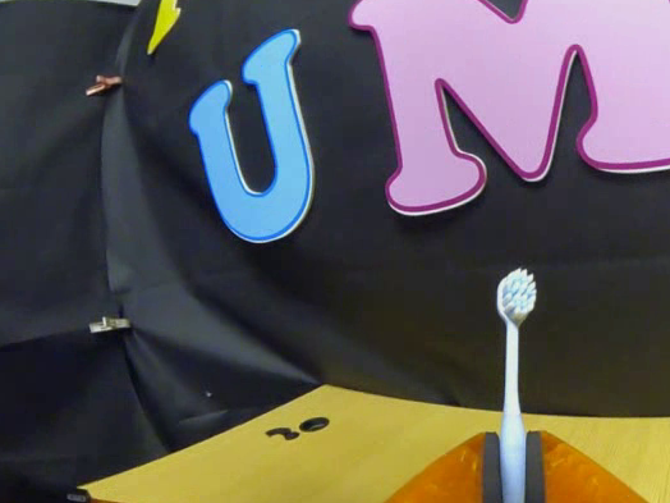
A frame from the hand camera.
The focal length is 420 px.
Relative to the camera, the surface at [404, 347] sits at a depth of 55.2 cm.
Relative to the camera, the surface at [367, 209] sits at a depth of 48.2 cm.
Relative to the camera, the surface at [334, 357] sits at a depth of 69.6 cm.
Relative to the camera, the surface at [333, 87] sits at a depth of 45.8 cm.
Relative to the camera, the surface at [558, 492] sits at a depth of 8.1 cm.
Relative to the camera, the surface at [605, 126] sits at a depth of 26.9 cm.
